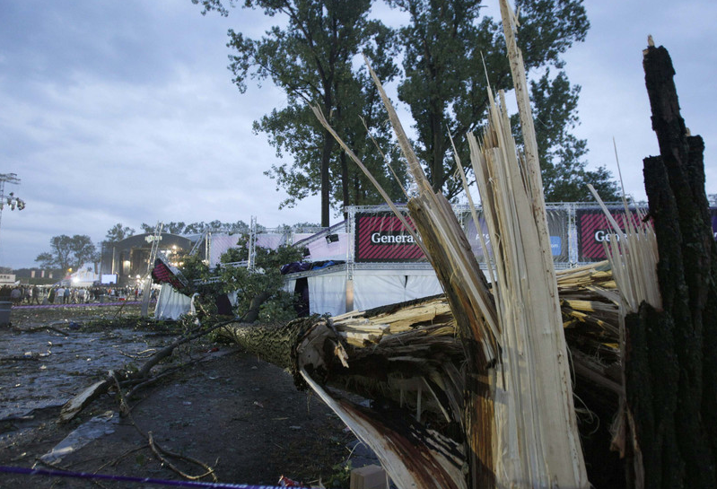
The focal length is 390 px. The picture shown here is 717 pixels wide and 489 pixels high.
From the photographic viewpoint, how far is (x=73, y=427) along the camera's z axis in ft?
13.2

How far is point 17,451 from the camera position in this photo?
345cm

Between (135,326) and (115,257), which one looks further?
(115,257)

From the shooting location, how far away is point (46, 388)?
5.55 metres

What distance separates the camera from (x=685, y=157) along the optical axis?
111 cm

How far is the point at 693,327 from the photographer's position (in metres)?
1.04

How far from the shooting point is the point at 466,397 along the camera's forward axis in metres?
1.48

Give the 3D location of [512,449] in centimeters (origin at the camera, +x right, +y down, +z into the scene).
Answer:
(48, 64, 119)

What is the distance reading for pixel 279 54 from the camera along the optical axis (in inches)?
759

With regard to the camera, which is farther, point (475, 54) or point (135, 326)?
point (475, 54)

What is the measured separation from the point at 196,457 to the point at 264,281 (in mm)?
7451

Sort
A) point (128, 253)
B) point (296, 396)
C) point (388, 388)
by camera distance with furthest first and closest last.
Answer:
1. point (128, 253)
2. point (296, 396)
3. point (388, 388)

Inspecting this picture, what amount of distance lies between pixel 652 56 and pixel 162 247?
117 feet

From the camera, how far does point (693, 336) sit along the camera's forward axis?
103 centimetres

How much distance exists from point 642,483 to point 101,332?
45.4 feet

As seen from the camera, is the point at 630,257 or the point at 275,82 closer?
the point at 630,257

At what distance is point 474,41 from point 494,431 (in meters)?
20.5

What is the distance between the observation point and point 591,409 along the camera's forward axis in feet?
5.06

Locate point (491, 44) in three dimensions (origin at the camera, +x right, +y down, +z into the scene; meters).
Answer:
(6.19, -9.25, 18.56)

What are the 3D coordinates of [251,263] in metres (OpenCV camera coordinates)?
(-3.12, 0.57, 11.67)

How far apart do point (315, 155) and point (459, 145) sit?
7.84 m

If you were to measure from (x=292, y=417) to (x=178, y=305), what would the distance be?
11305 millimetres

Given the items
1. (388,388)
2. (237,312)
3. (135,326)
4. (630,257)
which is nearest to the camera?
(630,257)
